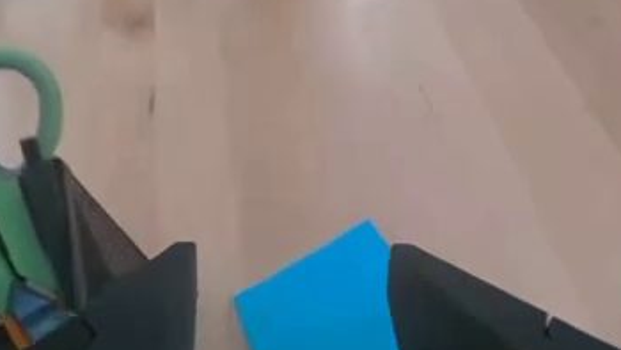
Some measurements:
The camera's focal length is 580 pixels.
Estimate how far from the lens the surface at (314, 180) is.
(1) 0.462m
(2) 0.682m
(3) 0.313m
3
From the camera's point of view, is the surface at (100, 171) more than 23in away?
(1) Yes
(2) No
2
